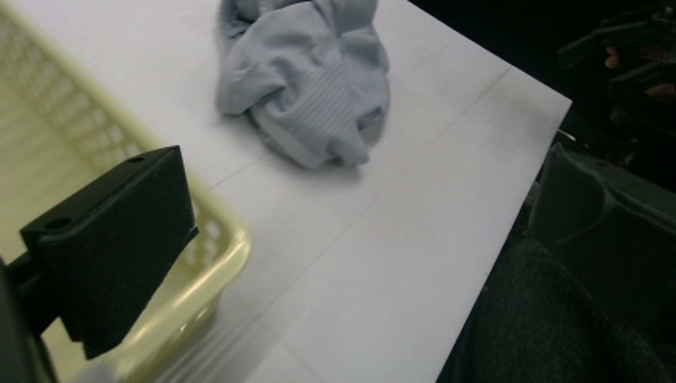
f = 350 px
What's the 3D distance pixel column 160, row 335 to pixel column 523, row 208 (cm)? About 33.9 cm.
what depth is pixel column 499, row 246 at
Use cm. About 30.4 cm.
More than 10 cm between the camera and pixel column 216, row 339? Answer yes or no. Yes.
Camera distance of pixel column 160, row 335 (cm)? About 11.6 cm.
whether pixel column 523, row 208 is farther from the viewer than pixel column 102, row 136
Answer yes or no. Yes.
